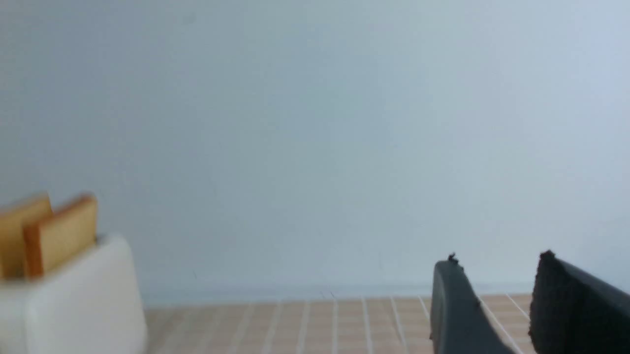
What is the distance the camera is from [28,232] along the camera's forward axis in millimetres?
430

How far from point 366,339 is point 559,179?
0.38 meters

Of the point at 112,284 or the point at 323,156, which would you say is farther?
the point at 323,156

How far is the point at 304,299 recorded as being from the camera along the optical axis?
70.4 cm

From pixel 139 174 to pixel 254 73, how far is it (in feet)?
0.79

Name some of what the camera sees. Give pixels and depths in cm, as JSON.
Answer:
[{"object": "bread machine", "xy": [69, 300], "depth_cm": 45.0}]

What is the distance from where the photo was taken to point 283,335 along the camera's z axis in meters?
0.60

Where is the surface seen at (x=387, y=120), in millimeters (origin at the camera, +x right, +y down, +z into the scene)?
(94, -97, 671)

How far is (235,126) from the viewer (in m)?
0.68

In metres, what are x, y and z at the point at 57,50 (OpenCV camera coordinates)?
(-0.395, -0.200, 0.665)

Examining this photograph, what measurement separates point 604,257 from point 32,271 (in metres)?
0.77

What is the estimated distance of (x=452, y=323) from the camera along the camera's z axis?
85mm

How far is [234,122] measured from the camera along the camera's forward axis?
678 millimetres

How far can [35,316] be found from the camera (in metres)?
0.40

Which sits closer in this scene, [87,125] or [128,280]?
[128,280]

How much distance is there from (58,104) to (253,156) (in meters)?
0.31

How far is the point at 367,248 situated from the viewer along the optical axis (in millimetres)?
711

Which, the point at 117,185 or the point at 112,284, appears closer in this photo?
the point at 112,284
